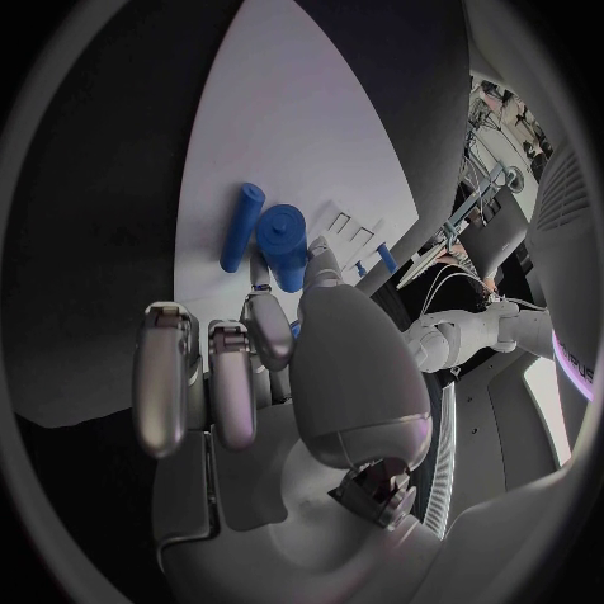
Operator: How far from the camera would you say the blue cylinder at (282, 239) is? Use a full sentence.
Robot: The blue cylinder at (282, 239) has a depth from the camera of 10.1 cm.
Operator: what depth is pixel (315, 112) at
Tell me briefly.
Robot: Pixel (315, 112) appears at a camera distance of 7.0 cm.
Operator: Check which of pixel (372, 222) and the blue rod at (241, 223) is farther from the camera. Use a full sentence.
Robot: When pixel (372, 222) and the blue rod at (241, 223) are compared by camera distance, the farther is pixel (372, 222).
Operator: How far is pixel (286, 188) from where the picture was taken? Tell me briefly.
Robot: Looking through the camera, pixel (286, 188) is about 10.1 cm away.
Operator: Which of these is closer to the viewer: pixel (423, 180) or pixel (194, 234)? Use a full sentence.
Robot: When pixel (423, 180) and pixel (194, 234) are compared by distance to the camera, the closer is pixel (194, 234).
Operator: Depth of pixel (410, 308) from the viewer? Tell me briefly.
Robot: Pixel (410, 308) appears at a camera distance of 220.0 cm.
